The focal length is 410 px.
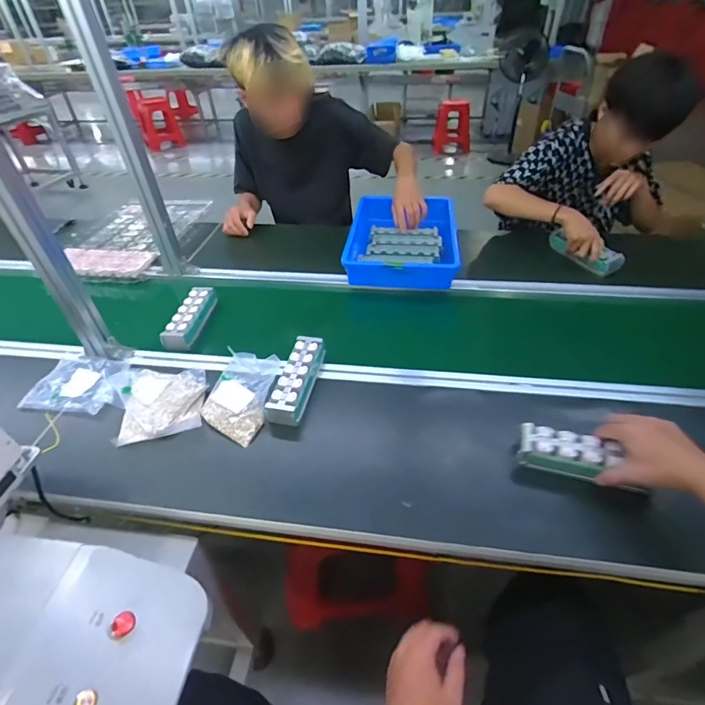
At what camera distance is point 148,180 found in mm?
992

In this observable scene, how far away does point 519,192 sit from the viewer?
47.08 inches

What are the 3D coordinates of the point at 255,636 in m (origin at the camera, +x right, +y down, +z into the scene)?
(-0.270, 0.795, 1.138)

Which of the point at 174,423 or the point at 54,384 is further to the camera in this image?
the point at 54,384

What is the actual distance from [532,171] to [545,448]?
103.2 centimetres

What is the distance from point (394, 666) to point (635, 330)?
115.3 centimetres

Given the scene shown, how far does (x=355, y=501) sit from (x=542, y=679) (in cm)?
46.6

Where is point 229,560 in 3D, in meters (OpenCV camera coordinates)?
(-0.354, 0.601, 1.174)

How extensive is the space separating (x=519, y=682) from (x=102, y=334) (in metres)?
1.08

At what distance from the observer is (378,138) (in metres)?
1.40

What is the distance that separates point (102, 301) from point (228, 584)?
87.9 centimetres

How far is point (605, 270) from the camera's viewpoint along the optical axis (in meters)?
1.11

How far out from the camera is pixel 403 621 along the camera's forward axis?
3.262 ft

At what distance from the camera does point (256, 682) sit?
3.585ft

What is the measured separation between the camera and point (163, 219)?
41.78 inches

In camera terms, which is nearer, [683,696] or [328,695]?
[683,696]

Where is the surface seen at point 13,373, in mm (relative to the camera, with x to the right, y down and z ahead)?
(-1047, 66, 1256)

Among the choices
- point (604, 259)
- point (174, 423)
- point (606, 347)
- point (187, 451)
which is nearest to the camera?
point (174, 423)

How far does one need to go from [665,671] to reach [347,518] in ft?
2.34

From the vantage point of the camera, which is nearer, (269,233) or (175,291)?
(175,291)

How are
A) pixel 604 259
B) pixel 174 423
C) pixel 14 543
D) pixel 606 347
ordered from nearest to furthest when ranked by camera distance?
1. pixel 14 543
2. pixel 174 423
3. pixel 604 259
4. pixel 606 347

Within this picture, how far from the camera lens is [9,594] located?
0.48 metres

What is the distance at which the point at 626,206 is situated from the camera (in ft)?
4.73
